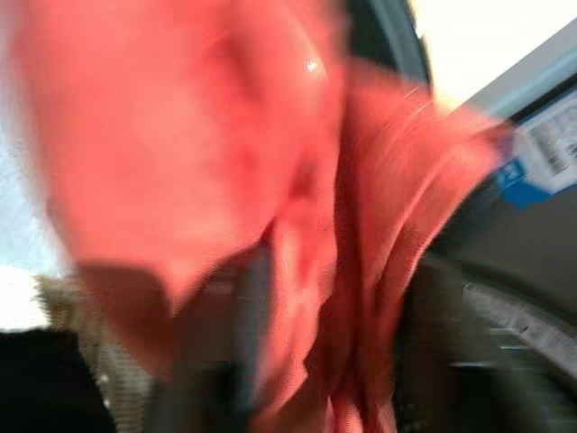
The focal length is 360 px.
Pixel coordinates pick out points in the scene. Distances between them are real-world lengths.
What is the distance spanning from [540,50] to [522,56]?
0.034ft

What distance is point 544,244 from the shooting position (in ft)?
0.787

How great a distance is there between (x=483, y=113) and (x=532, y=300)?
0.472 feet

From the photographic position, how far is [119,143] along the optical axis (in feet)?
0.267

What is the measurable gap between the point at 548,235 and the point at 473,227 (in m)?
0.053

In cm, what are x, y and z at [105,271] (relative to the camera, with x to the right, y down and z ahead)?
(-4.1, 1.2, 7.8)

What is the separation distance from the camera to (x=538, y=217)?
0.245 m

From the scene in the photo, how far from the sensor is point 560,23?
227 millimetres

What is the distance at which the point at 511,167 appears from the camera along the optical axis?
0.862ft

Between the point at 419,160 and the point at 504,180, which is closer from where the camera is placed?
the point at 419,160

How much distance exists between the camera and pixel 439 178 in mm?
82

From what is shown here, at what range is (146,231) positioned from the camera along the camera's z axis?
8.0 centimetres

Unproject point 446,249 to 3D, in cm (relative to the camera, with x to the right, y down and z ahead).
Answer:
(13.7, 2.6, 30.4)

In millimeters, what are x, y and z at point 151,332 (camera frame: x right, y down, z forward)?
(-29, 24, 75)

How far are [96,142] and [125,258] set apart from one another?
28 mm

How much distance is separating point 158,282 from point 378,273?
0.049 metres

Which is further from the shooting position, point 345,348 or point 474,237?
point 474,237

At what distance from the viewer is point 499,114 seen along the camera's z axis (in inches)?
10.61

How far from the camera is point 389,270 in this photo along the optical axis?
78mm

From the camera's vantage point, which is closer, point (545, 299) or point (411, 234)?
point (411, 234)
